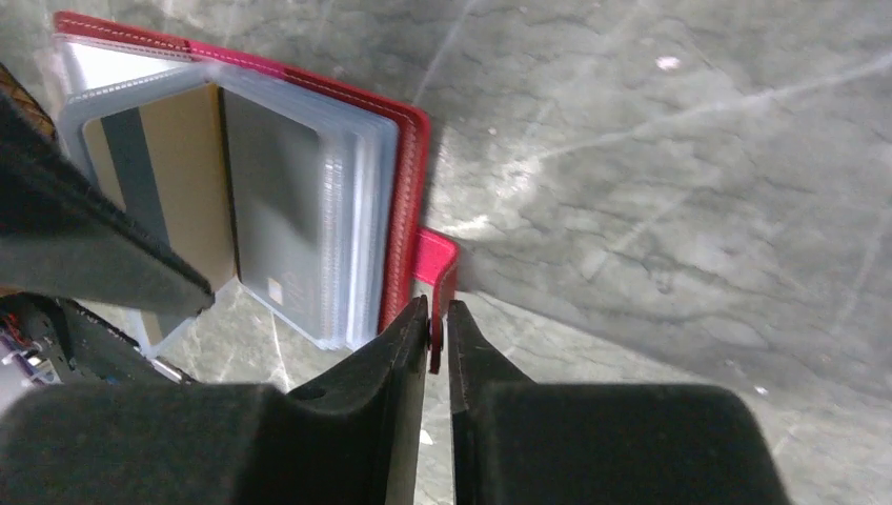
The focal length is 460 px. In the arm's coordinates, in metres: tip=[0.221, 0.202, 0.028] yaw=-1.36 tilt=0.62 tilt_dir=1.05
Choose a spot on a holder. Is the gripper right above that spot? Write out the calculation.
Holder: pixel (408, 179)
Spot straight below the gripper: (460, 283)
Gap right in the picture ≈ -0.017 m
Gap up in the picture ≈ 0.037 m
Picture right, in the arm's axes = (cos(yaw), sin(yaw)) = (cos(-1.36), sin(-1.36)) = (0.209, -0.978)
Picture up, in the arm's axes = (-sin(yaw), cos(yaw)) = (0.978, 0.209)
Move = gap right × picture right + gap up × picture up = -0.017 × (0.209, -0.978) + 0.037 × (0.978, 0.209) = (0.033, 0.024) m
New position = tip + move = (0.221, 0.202) + (0.033, 0.024) = (0.254, 0.226) m
Distance to move = √(0.033² + 0.024²) = 0.041 m
Lined up (within 0.02 m)? 0.041 ≥ 0.02, so no
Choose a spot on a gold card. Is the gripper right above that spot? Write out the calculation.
Gold card: pixel (184, 179)
Spot straight below the gripper: (460, 283)
Gap right in the picture ≈ -0.092 m
Gap up in the picture ≈ 0.036 m
Picture right, in the arm's axes = (cos(yaw), sin(yaw)) = (cos(-1.36), sin(-1.36)) = (0.209, -0.978)
Picture up, in the arm's axes = (-sin(yaw), cos(yaw)) = (0.978, 0.209)
Move = gap right × picture right + gap up × picture up = -0.092 × (0.209, -0.978) + 0.036 × (0.978, 0.209) = (0.016, 0.098) m
New position = tip + move = (0.221, 0.202) + (0.016, 0.098) = (0.237, 0.300) m
Distance to move = √(0.016² + 0.098²) = 0.099 m
Lined up (within 0.02 m)? 0.099 ≥ 0.02, so no
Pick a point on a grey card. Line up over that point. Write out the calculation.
Grey card: pixel (276, 205)
Spot straight below the gripper: (460, 283)
Gap right in the picture ≈ -0.064 m
Gap up in the picture ≈ 0.025 m
Picture right, in the arm's axes = (cos(yaw), sin(yaw)) = (cos(-1.36), sin(-1.36)) = (0.209, -0.978)
Picture up, in the arm's axes = (-sin(yaw), cos(yaw)) = (0.978, 0.209)
Move = gap right × picture right + gap up × picture up = -0.064 × (0.209, -0.978) + 0.025 × (0.978, 0.209) = (0.011, 0.068) m
New position = tip + move = (0.221, 0.202) + (0.011, 0.068) = (0.232, 0.270) m
Distance to move = √(0.011² + 0.068²) = 0.069 m
Lined up to begin with (within 0.02 m)? 0.069 ≥ 0.02, so no
